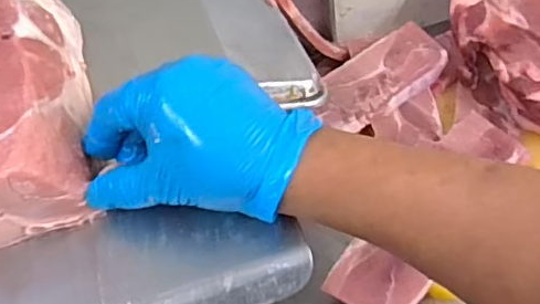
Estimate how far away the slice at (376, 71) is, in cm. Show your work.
Opposite edges: (322, 118), (438, 42)
Real size: about 19.3 cm
Size in the image = sqrt((438 - 322)^2 + (118 - 42)^2) = 139 px
Focal length: about 640 px
Distance from the camera = focal length * real size / size in the image = 640 * 19.3 / 139 = 88.9 cm
